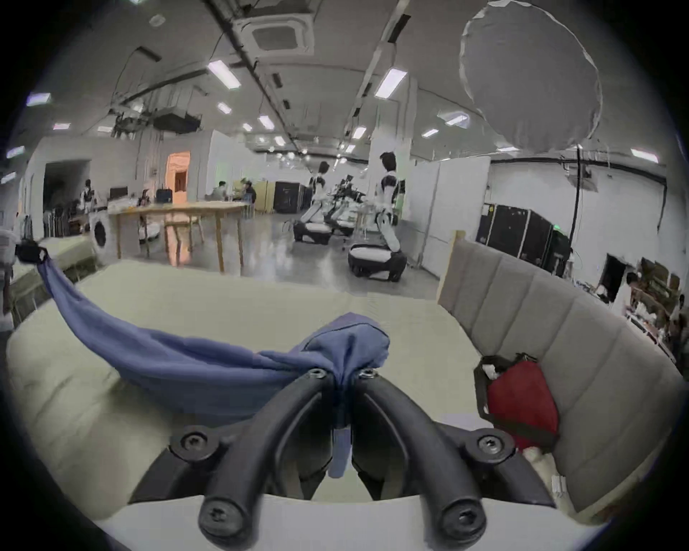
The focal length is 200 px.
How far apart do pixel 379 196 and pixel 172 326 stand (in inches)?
89.97

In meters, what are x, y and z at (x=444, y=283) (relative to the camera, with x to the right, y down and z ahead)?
(0.497, 0.040, 0.935)

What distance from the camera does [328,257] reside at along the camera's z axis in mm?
3075

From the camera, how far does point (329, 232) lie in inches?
144.14

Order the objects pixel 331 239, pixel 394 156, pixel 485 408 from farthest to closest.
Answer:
pixel 331 239
pixel 394 156
pixel 485 408

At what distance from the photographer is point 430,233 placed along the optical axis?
2.919 m

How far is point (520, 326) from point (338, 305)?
0.667 m

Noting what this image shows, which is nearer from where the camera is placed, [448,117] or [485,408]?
[485,408]

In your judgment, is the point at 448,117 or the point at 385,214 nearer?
the point at 385,214

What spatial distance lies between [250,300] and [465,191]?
8.726 ft

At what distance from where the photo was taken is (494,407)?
0.344 m

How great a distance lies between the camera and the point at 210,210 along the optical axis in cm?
144.0

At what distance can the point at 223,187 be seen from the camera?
17.274 ft

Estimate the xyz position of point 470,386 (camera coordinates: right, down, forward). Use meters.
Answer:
(0.353, 0.311, 0.447)

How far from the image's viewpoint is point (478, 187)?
6.354 feet

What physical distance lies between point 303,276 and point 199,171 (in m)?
6.163

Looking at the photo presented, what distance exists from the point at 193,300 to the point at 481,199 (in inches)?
106.87

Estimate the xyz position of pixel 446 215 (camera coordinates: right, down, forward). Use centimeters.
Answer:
(143.1, -85.0, 255.6)

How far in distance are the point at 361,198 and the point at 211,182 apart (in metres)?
6.215

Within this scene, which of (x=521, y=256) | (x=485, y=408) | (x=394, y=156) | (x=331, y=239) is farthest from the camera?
(x=331, y=239)

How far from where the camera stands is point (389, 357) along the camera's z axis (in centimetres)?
55.4

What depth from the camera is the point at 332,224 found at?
4399 millimetres

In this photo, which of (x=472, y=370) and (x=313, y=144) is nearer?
(x=472, y=370)
